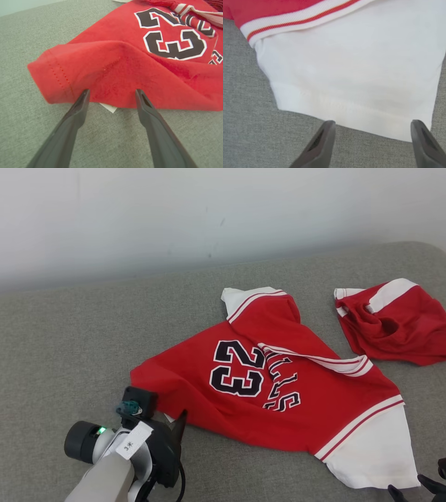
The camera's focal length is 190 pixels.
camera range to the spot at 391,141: 12.8 cm
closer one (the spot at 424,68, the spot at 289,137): The spot at 424,68
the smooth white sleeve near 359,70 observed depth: 13.3 cm
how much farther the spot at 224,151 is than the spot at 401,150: 3.7 cm
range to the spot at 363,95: 13.2 cm
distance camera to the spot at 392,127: 12.8 cm
